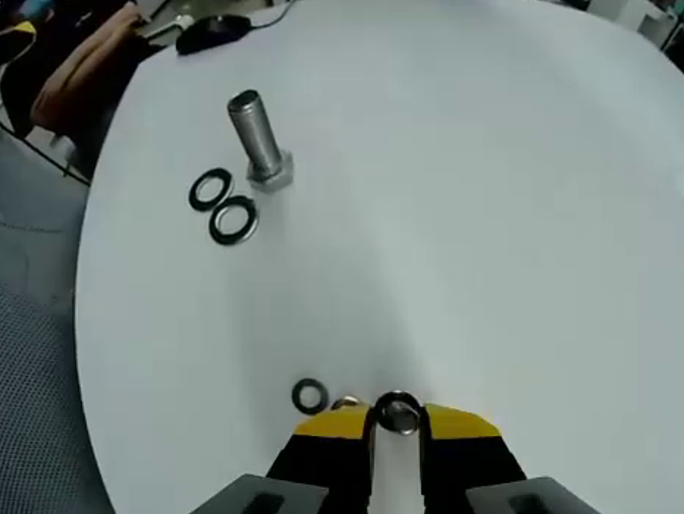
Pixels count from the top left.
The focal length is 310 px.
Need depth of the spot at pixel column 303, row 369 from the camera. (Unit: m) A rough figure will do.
about 0.15m
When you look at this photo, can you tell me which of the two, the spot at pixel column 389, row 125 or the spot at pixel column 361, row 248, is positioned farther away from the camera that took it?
the spot at pixel column 389, row 125
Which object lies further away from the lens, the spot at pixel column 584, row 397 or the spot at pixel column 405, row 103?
the spot at pixel column 405, row 103
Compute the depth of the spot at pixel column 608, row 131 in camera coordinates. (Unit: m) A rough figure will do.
about 0.21m
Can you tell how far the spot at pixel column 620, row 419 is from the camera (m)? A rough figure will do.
about 0.11m
